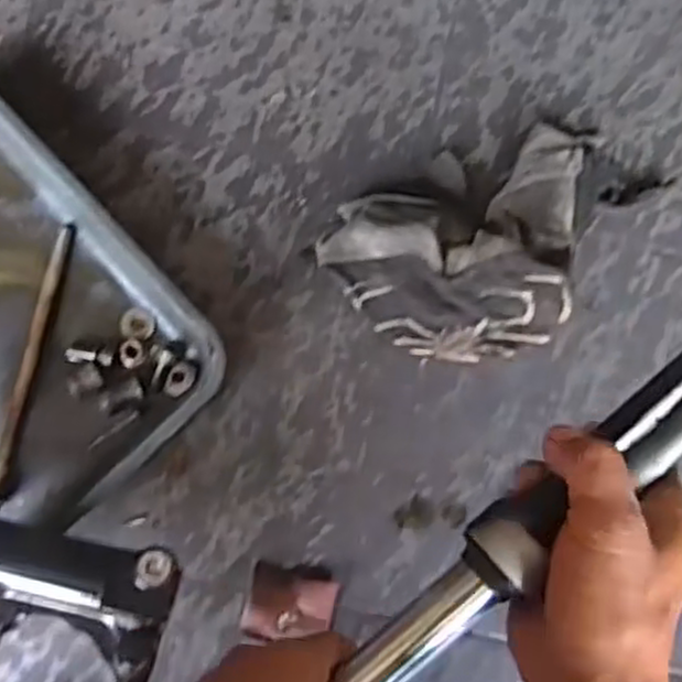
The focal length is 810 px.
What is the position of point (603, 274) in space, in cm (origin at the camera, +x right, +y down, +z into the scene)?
(19.2, -4.8, 60.5)

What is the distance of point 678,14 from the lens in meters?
0.642

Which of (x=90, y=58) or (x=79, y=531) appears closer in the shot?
(x=79, y=531)

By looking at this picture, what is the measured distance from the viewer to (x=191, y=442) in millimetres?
555

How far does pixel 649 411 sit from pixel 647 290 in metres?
0.267

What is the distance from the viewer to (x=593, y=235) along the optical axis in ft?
1.986

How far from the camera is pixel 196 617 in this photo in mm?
541

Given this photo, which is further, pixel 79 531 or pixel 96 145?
pixel 96 145

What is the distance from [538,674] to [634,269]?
35.2 cm

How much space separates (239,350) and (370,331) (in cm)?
9.4

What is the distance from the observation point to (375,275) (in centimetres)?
56.4

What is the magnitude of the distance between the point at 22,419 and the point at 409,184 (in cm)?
31.6

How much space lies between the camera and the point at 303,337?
574mm

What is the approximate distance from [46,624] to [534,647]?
33.3 cm

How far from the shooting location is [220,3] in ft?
1.961

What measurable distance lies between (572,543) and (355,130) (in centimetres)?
36.6

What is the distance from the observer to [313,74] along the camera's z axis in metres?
0.600

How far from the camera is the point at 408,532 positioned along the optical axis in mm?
564

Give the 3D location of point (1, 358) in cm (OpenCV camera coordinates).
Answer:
(-22.9, 1.2, 54.5)

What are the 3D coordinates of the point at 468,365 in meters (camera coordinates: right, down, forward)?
(0.091, 0.018, 0.582)
